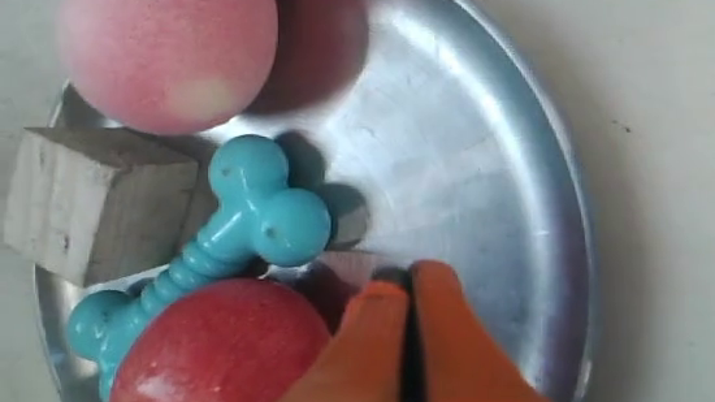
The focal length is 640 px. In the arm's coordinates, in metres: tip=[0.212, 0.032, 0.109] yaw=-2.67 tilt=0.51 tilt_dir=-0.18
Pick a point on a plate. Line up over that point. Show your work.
Plate: at (442, 119)
Going straight down, the gripper lands at: (538, 221)
Error right in the picture ≈ -0.038 m
Error up in the picture ≈ 0.035 m
Picture right, in the arm's axes = (cos(yaw), sin(yaw)) = (cos(-2.67), sin(-2.67)) = (-0.891, -0.454)
Picture up, in the arm's axes = (-sin(yaw), cos(yaw)) = (0.454, -0.891)
Move = error right × picture right + error up × picture up = -0.038 × (-0.891, -0.454) + 0.035 × (0.454, -0.891) = (0.050, -0.014) m
Target = tip + move = (0.212, 0.032) + (0.050, -0.014) = (0.262, 0.018) m
Length of the move = √(0.050² + (-0.014)²) = 0.052 m
Lined up before moving (within 0.02 m)? 0.052 ≥ 0.02, so no
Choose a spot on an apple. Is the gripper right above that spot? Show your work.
Apple: at (207, 364)
Going straight down, the gripper lands at: (538, 221)
Error right in the picture ≈ -0.092 m
Error up in the picture ≈ -0.044 m
Picture right, in the arm's axes = (cos(yaw), sin(yaw)) = (cos(-2.67), sin(-2.67)) = (-0.891, -0.454)
Picture up, in the arm's axes = (-sin(yaw), cos(yaw)) = (0.454, -0.891)
Move = error right × picture right + error up × picture up = -0.092 × (-0.891, -0.454) + (-0.044) × (0.454, -0.891) = (0.062, 0.081) m
Target = tip + move = (0.212, 0.032) + (0.062, 0.081) = (0.274, 0.113) m
Length of the move = √(0.062² + 0.081²) = 0.102 m
Lined up (within 0.02 m)? 0.102 ≥ 0.02, so no
